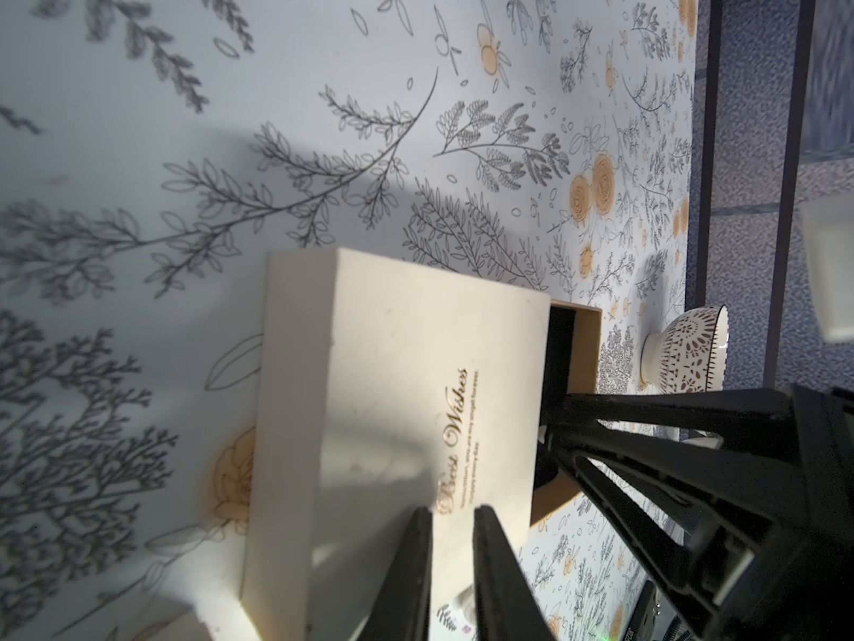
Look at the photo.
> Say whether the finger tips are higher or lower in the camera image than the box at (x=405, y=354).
lower
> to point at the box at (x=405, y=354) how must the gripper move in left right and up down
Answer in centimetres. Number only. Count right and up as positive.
(-1.0, +4.3)
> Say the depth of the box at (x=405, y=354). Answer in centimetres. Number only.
8.5
